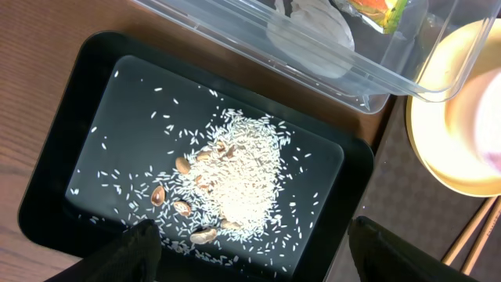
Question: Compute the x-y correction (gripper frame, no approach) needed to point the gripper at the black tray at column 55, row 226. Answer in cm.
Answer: Move the gripper 18.3cm left and 10.2cm down.

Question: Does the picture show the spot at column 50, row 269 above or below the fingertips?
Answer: The spot at column 50, row 269 appears below the fingertips in the picture.

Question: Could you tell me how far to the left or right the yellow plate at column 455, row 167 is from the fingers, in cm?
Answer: Approximately 23.2cm right.

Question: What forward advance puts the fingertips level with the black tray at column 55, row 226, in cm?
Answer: 10.4cm from the fingertips.

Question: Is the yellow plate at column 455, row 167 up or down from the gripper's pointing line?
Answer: Move down.

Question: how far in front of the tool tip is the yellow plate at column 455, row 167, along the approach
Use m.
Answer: Around 0.174m forward.

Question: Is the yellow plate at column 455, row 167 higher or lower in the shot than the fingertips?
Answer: The yellow plate at column 455, row 167 is higher in the shot.

